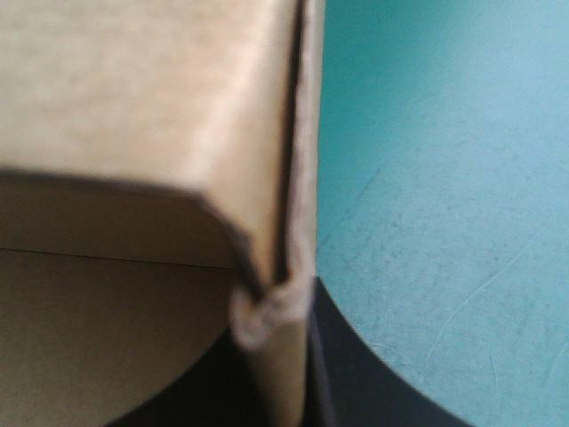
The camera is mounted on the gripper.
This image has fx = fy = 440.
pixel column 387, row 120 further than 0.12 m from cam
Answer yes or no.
Yes.
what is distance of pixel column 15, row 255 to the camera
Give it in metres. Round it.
It's roughly 0.24 m from the lens.
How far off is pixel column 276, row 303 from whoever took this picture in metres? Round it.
Depth: 0.10 m.
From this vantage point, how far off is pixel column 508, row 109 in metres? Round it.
It's roughly 0.29 m from the lens.
